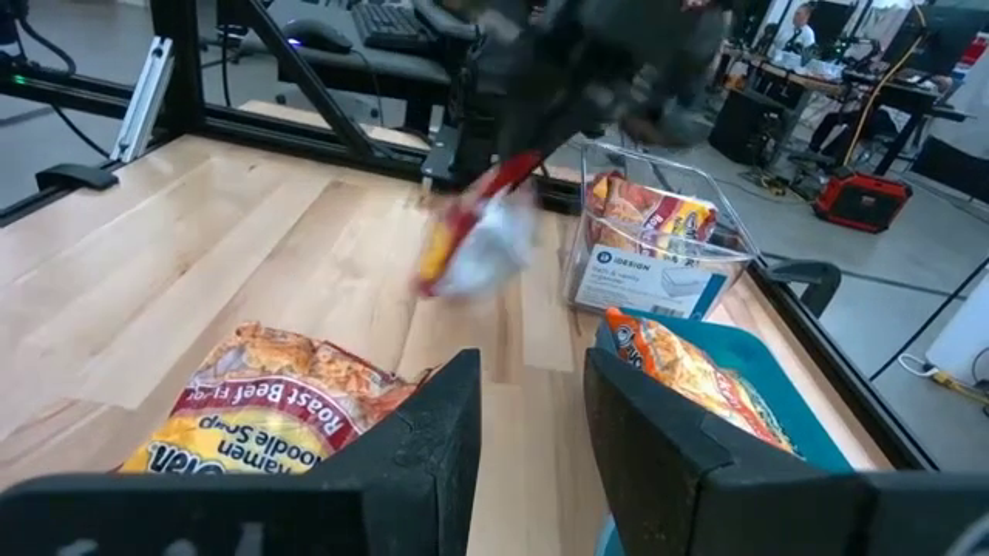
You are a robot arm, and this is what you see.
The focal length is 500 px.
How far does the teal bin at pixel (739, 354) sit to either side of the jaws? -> 6.7 in right
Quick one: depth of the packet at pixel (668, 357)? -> 11.6 in
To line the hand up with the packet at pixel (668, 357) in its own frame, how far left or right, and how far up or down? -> 3.7 in right and 3.6 in down
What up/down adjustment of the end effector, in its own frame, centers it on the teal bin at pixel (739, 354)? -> 4.9 in down
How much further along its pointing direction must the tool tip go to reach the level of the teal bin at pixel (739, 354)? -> 9.0 in
